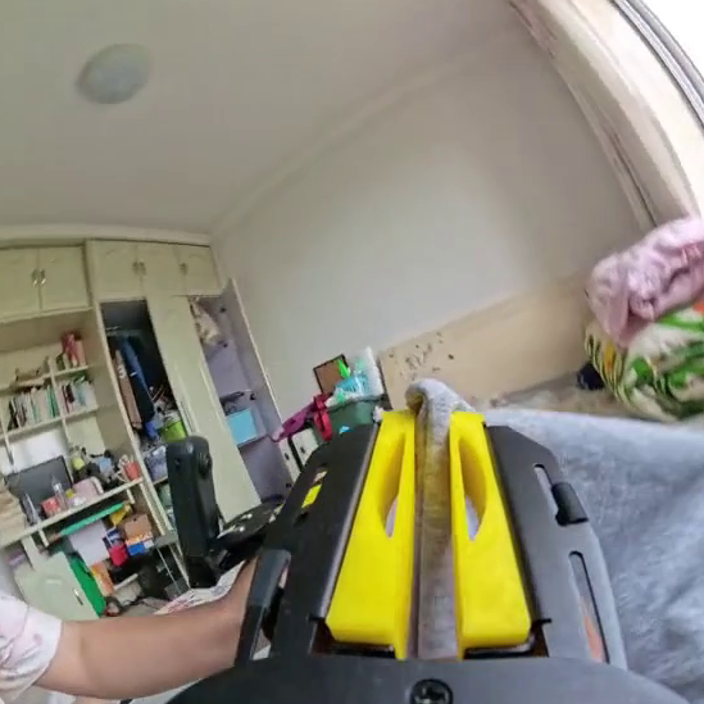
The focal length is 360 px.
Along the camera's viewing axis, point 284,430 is 3.23 metres out.
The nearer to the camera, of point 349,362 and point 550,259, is point 550,259.
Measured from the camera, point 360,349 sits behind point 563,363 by 0.91 metres.
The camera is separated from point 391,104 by 3.12 metres.
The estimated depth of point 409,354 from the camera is 3.11 metres.
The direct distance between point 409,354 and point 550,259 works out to 1.40 metres.
